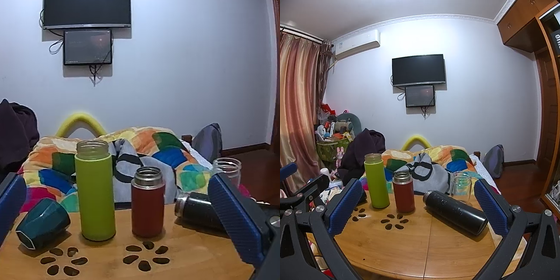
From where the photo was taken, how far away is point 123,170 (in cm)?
70.4

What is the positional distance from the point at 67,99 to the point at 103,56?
0.486 meters

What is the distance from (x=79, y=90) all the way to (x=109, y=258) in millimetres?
1647

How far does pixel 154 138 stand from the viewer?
1.110m

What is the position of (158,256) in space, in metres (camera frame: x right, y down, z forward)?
(0.035, 0.197, 0.331)

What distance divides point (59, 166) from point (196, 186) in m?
0.549

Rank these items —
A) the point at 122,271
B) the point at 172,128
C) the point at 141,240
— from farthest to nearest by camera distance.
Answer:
1. the point at 172,128
2. the point at 141,240
3. the point at 122,271

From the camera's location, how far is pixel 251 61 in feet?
6.861

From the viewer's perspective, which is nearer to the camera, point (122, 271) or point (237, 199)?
point (237, 199)

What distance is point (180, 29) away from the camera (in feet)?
5.932

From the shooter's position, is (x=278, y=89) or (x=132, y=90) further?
(x=278, y=89)

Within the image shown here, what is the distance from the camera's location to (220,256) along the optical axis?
31.7 cm

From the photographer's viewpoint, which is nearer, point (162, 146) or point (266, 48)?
point (162, 146)

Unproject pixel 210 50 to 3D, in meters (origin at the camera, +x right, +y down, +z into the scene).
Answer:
(0.707, -0.853, 1.936)

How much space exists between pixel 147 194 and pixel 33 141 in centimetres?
85.8

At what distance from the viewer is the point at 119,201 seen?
585mm

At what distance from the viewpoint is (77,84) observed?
5.772 feet

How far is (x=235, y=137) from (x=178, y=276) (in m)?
2.284

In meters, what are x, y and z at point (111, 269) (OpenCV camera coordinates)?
(-0.040, 0.206, 0.300)

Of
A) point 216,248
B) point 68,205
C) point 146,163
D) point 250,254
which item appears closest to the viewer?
point 250,254

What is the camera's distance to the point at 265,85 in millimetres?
2230

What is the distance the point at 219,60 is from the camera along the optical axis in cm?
199.2

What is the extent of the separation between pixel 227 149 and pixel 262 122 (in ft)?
1.913
